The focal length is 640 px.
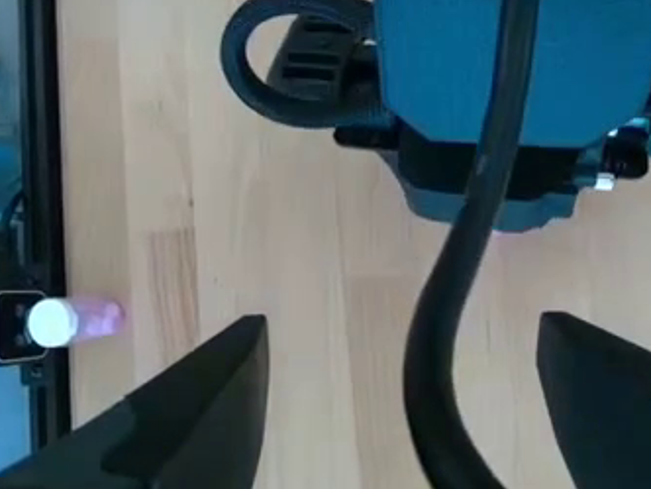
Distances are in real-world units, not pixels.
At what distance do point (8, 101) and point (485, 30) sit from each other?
4.883ft

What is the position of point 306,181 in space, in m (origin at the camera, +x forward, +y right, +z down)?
(0.397, -0.011, -0.039)

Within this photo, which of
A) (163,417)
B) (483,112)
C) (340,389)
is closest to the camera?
(163,417)

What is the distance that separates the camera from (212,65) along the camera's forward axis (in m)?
0.417

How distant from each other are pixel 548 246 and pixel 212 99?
0.231 metres

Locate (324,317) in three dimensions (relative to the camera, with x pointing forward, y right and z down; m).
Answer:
(0.389, 0.000, 0.044)

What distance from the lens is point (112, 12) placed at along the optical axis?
1.437ft

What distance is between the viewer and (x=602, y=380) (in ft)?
0.272

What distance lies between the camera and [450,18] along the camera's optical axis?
0.127 meters

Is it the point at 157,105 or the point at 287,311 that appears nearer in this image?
the point at 287,311

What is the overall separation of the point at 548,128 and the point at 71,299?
315 mm

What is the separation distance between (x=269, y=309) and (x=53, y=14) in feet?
0.873

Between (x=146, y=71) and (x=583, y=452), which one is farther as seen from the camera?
(x=146, y=71)

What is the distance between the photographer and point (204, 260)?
411 mm

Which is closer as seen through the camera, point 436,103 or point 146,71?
point 436,103

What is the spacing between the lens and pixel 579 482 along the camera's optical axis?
91 millimetres

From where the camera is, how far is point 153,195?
0.423 meters

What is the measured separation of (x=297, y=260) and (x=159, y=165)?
114 mm

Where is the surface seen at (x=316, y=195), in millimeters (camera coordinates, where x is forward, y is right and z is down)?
(395, -5, -31)

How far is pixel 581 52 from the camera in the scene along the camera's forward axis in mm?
127

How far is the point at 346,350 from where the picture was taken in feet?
1.264

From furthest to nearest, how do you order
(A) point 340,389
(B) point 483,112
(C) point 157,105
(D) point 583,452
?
(C) point 157,105 > (A) point 340,389 > (B) point 483,112 > (D) point 583,452

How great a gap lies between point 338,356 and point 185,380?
0.314 m
